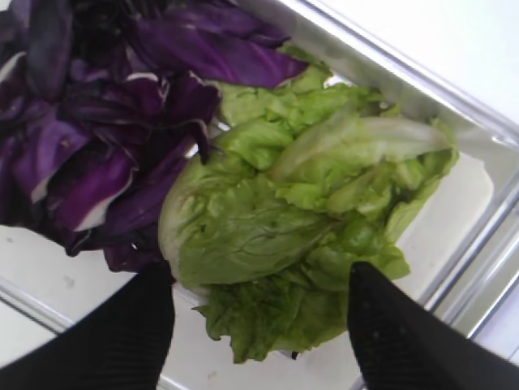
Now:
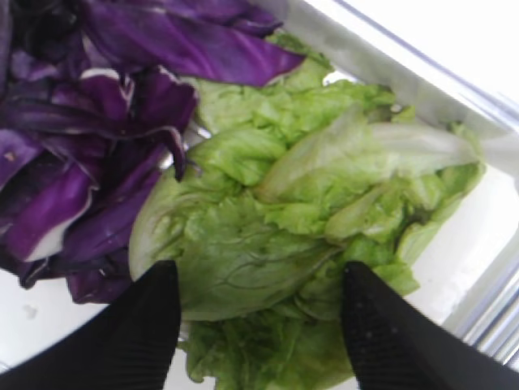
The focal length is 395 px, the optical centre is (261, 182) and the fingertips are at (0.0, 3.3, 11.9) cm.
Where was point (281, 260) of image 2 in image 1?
[289, 233]
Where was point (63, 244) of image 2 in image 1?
[105, 218]
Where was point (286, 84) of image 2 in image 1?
[293, 86]
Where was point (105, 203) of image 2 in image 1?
[139, 185]
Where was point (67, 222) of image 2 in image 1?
[111, 198]
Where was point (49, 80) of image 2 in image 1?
[100, 81]
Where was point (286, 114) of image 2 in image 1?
[293, 110]
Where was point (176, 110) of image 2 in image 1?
[202, 107]
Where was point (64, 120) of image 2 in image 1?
[113, 113]
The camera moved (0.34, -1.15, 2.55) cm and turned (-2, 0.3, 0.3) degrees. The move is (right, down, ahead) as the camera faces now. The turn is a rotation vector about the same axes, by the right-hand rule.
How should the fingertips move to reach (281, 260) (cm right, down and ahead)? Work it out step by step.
Same point in image 1: (289, 233)
Lens distortion: small
Without the rotation = (289, 233) rotated by (2, -0.3, -0.3) degrees = (287, 219)
Parallax in y = 219 - 260 = -41 px
Pixels from centre = 219 - 182 = 37 px
Depth = (focal length * move down - pixels from centre * move ahead) / parallax = (395 * (-1.15) - 37 * 2.55) / (-41) = (-454.25 - 94.35) / (-41) = -548.6 / (-41) = 13.4 cm
Right of the camera = (x - centre x) * depth / focal length = (281 - 261) * 13.4 / 395 = 0.7 cm
Down from the camera = (y - centre y) * depth / focal length = (260 - 182) * 13.4 / 395 = 2.6 cm
Offset = (right, down, depth) - fingertips = (0.7, 2.6, 13.4) - (0.0, 3.3, 11.9) = (0.7, -0.7, 1.5) cm
Between the fingers? no
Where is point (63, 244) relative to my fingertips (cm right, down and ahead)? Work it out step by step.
Same point in image 1: (105, 218)
Lens distortion: small
Without the rotation = (105, 218) rotated by (2, -0.3, -0.3) degrees = (103, 205)
Parallax in x = 103 - 63 = 40 px
Pixels from centre = 103 - 261 = -158 px
Depth = (focal length * move right - pixels from centre * move ahead) / parallax = (395 * 0.34 - (-158) * 2.55) / 40 = (134.3 - (-402.9)) / 40 = 537.2 / 40 = 13.4 cm
Right of the camera = (x - centre x) * depth / focal length = (63 - 261) * 13.4 / 395 = -6.7 cm
Down from the camera = (y - centre y) * depth / focal length = (244 - 182) * 13.4 / 395 = 2.1 cm
Offset = (right, down, depth) - fingertips = (-6.7, 2.1, 13.4) - (0.0, 3.3, 11.9) = (-6.7, -1.2, 1.5) cm
Between the fingers? no
